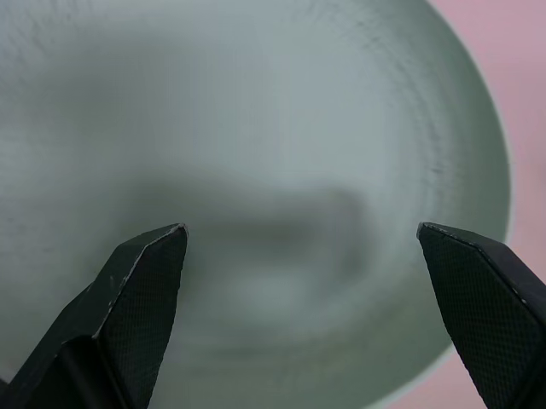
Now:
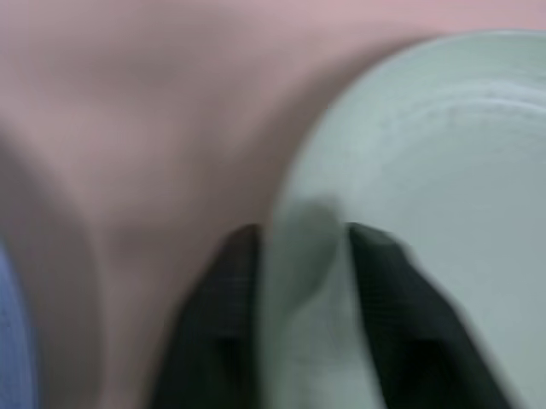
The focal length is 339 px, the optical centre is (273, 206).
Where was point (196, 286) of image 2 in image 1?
on the gripper
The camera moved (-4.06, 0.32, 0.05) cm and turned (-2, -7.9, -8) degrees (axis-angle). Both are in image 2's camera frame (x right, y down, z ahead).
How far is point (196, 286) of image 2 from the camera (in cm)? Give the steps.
Same point in image 1: it moves with the camera, so can't triangulate
Depth ≈ 7.3 cm
